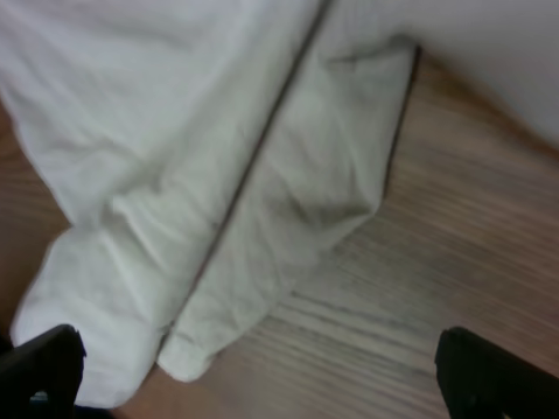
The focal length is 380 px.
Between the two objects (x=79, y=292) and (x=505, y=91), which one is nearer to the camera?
(x=505, y=91)

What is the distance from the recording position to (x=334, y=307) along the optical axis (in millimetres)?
220

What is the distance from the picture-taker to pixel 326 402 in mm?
238

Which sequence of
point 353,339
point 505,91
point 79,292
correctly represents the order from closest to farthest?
point 505,91, point 353,339, point 79,292

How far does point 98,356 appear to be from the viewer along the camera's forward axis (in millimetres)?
257

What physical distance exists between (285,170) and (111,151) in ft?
0.405

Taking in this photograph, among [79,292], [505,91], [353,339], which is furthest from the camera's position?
[79,292]

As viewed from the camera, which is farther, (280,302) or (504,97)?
(280,302)

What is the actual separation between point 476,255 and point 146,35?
21.6 centimetres

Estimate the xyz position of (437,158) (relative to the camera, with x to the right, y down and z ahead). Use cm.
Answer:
(7.4, -2.4, 18.2)

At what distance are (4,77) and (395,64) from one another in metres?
0.275

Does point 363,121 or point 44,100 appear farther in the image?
point 44,100

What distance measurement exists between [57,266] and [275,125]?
0.591 feet

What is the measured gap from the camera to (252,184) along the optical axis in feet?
0.717

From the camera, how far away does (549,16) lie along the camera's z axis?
0.507 feet

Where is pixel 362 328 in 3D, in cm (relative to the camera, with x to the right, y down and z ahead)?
(4.7, 6.7, 21.7)

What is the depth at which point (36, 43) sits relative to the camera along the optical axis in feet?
0.816

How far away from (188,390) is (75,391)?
21.0 centimetres

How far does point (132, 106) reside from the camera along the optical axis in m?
0.234

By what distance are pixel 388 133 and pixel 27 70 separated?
25.0cm

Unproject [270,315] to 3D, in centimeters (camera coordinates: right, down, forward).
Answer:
(-0.6, 6.6, 23.6)

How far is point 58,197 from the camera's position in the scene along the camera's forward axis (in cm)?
27.6

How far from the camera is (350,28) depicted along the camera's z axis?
0.592ft
